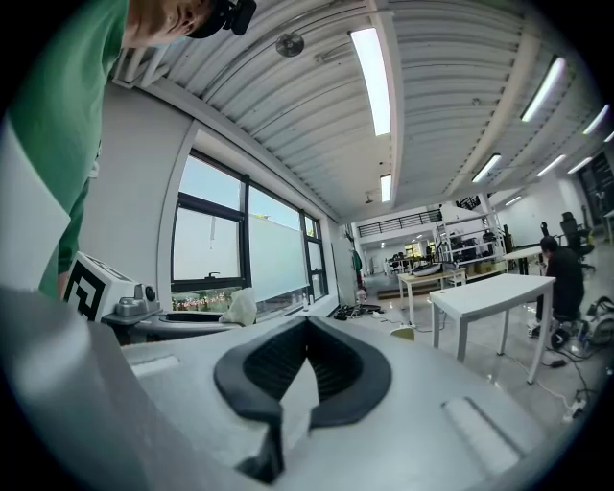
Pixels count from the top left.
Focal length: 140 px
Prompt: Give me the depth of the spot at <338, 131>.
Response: Approximately 166 centimetres.

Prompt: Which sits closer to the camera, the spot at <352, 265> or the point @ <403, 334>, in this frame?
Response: The point @ <403, 334>.

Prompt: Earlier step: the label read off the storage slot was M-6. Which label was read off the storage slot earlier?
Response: The label read off the storage slot was M-6.

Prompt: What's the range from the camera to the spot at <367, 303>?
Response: Approximately 357 centimetres.

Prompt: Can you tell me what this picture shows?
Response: A fisheye view from a gripper with dark jaws shows a bright workshop-like room with windows along one side, white tables, a person in green close by on the left and someone in dark clothes low down on the right.

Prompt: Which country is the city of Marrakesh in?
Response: Marrakesh is in Morocco.

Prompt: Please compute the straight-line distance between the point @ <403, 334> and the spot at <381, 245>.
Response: Approximately 509 centimetres.

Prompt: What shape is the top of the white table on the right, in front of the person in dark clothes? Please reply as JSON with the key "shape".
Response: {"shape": "rectangular"}

